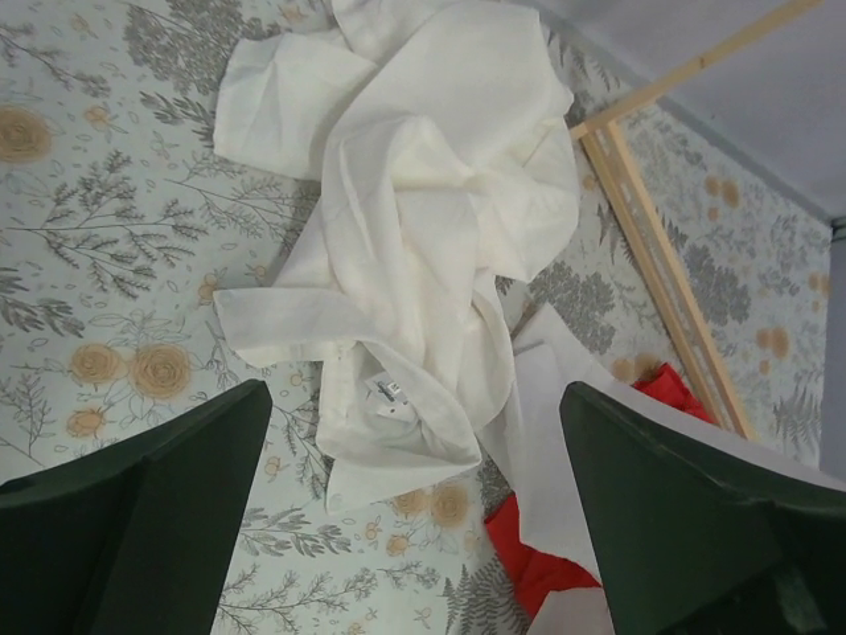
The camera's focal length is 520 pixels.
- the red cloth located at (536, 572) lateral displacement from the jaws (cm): 10.5 right
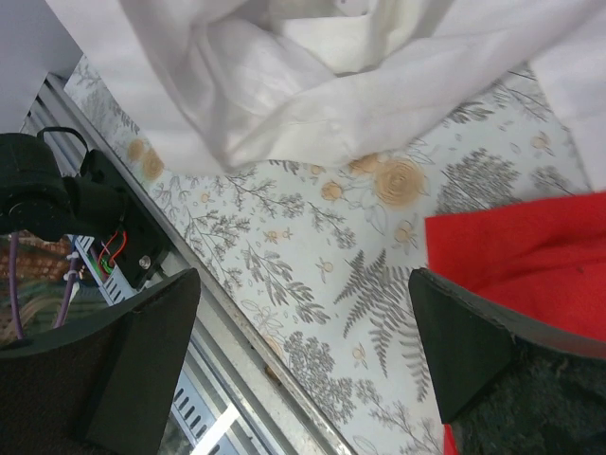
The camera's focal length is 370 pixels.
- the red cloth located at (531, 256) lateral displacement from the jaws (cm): 14.3 right
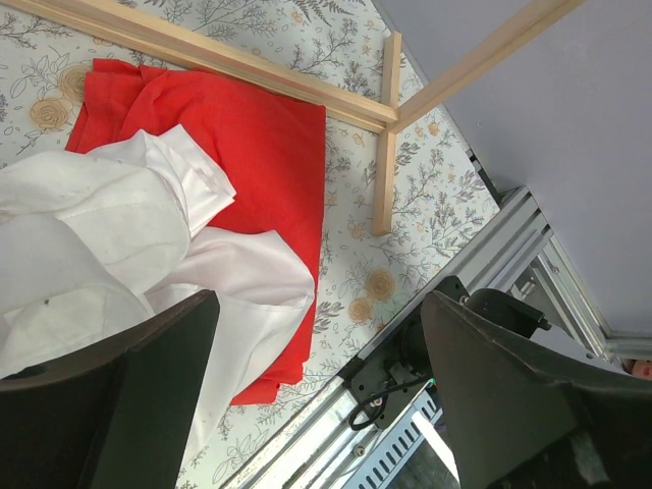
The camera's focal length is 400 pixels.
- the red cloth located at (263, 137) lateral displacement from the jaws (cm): 6.2 left
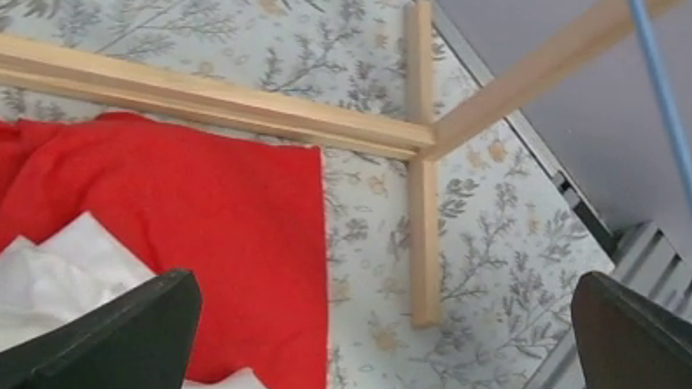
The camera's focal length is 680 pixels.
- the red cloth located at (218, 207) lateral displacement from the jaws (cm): 11.2 left
